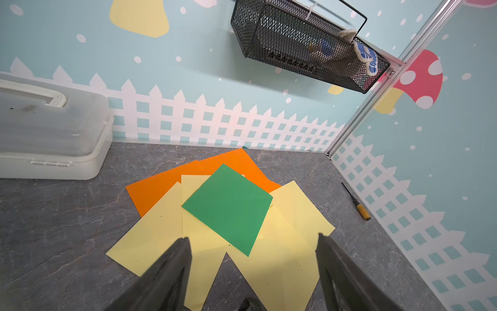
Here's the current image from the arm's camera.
To line the gripper up with the green paper @ column 230, row 204, it needs to move 5.6 centimeters to the left.
In this image, the depth of the yellow sheet @ column 156, row 231 is roughly 36.6 centimeters.
The fingertips would draw level with the green paper @ column 230, row 204 after a forward move of 29.9 centimeters.
